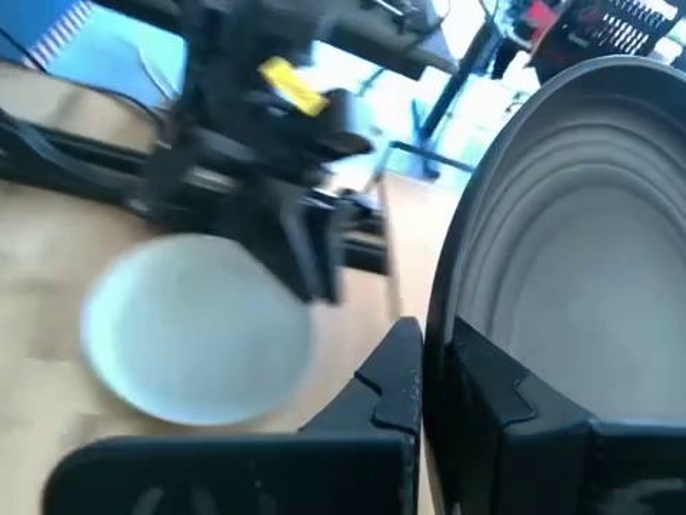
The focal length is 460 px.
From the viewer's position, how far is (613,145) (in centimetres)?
14.8

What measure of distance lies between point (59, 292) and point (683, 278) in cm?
46.0

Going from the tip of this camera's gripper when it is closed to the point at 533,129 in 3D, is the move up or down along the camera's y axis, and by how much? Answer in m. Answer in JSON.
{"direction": "up", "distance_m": 0.055}

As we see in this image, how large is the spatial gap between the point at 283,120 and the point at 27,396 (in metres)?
0.280

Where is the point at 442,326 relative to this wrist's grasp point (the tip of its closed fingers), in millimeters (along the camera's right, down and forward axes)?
(-1, -5, -16)

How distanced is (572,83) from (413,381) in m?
0.107

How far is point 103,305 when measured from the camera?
16.42 inches

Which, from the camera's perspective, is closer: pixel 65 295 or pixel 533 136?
pixel 533 136

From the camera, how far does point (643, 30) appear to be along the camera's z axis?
1853 mm

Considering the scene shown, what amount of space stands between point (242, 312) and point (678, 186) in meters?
0.399

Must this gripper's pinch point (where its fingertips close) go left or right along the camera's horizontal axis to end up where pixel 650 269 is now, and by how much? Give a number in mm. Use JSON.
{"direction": "right", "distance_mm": 90}

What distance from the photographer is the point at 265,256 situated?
1.026 feet

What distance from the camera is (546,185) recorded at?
138 millimetres

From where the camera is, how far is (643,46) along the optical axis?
190.4 cm

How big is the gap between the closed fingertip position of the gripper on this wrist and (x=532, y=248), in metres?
0.052

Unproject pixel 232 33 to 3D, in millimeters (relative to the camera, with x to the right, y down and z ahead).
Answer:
(-71, -146, 309)

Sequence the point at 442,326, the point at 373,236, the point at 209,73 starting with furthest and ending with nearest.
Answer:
the point at 373,236 > the point at 209,73 > the point at 442,326

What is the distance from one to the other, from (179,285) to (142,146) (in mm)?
211

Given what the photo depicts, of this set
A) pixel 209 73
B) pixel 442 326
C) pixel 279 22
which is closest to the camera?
pixel 442 326

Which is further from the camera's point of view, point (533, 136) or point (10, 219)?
point (10, 219)

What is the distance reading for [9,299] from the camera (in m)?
0.409

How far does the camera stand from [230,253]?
20.20 inches

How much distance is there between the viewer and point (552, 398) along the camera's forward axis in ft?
0.213

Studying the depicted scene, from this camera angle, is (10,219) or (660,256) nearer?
(660,256)

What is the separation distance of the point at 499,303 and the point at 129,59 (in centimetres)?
248.1

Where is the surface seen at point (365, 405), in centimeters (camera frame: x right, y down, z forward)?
(0.3, 2.1, 6.5)

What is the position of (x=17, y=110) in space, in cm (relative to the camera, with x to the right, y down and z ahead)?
(-36.0, -16.3, 54.9)
